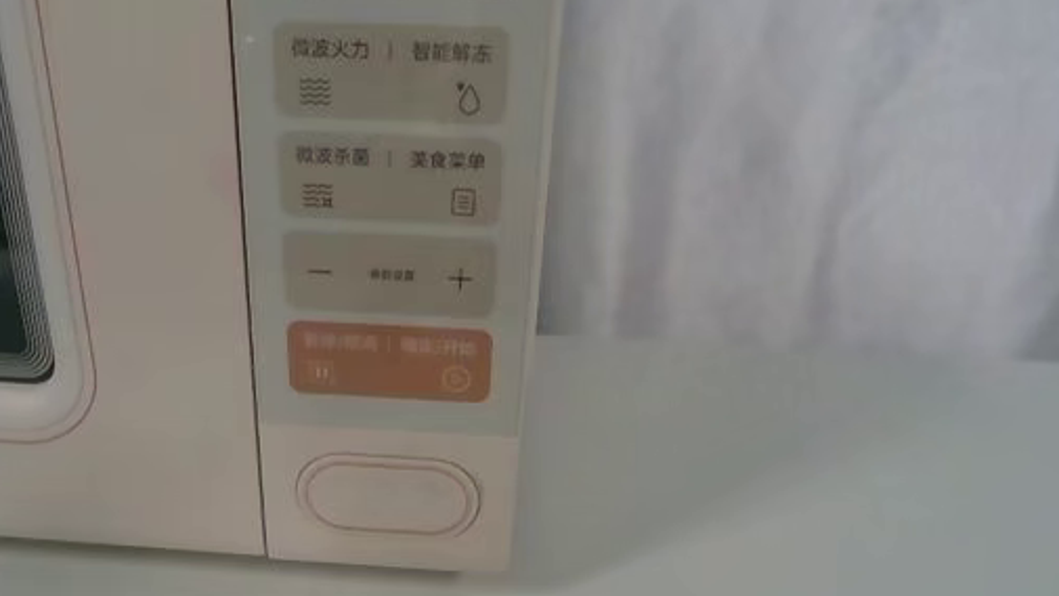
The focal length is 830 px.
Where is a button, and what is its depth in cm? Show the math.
Position in the image: (353, 494)
Endpoints: (298, 490), (480, 501)
Apparent span = √((480 − 298)² + (501 − 490)²) = 182 px
Physical span ≈ 5.7 cm
Depth = focal length × physical span / apparent span = 830 × 5.7 / 182 = 26.0 cm
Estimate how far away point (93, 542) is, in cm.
27.8
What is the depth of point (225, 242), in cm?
22.7
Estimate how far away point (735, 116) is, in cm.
50.8
